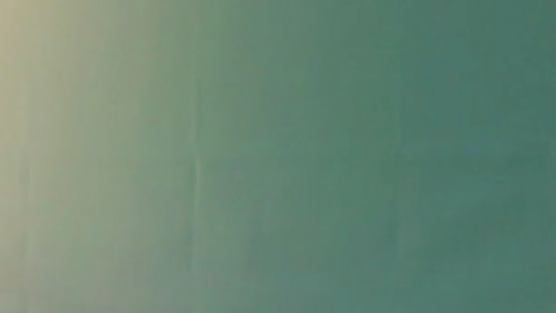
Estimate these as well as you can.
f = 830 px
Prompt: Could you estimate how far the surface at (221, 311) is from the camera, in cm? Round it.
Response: 74 cm.

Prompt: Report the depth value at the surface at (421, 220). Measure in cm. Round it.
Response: Depth: 68 cm.

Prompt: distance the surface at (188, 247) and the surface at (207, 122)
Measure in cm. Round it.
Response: Roughly 11 cm in a straight line.

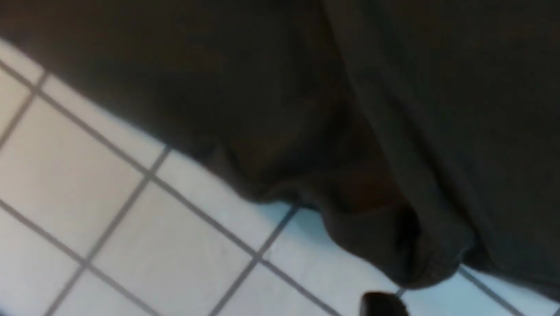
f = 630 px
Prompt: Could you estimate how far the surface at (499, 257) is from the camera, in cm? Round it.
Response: 20 cm.

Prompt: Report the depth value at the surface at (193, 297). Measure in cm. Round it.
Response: Depth: 23 cm.

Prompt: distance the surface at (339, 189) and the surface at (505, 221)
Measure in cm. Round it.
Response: Roughly 6 cm in a straight line.

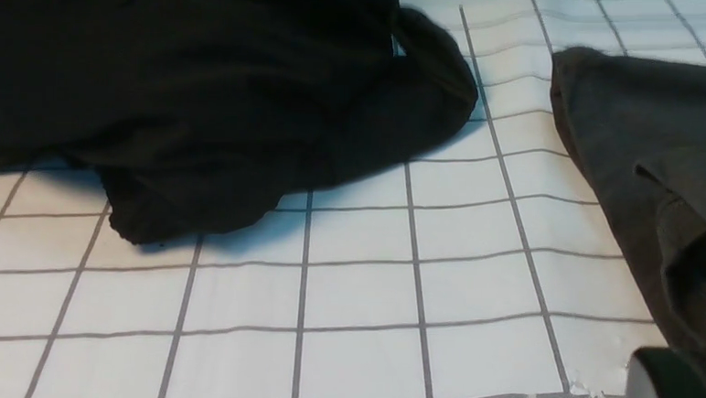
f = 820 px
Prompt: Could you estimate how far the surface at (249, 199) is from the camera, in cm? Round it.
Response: 36 cm.

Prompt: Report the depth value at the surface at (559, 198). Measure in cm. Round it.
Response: Depth: 39 cm.

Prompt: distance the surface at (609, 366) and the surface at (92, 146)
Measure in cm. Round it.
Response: Roughly 23 cm in a straight line.

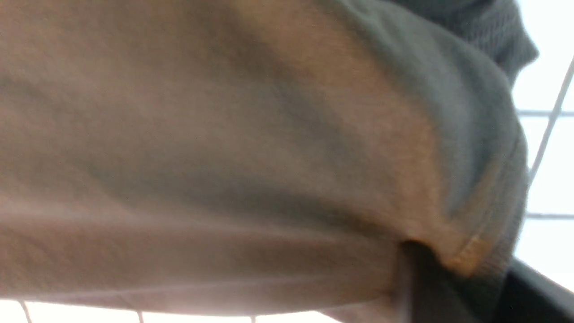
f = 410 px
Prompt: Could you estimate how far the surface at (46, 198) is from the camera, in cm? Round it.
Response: 12 cm.

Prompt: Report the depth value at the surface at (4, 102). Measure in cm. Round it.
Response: Depth: 12 cm.

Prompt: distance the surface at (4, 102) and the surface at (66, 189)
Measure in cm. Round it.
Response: Roughly 3 cm in a straight line.

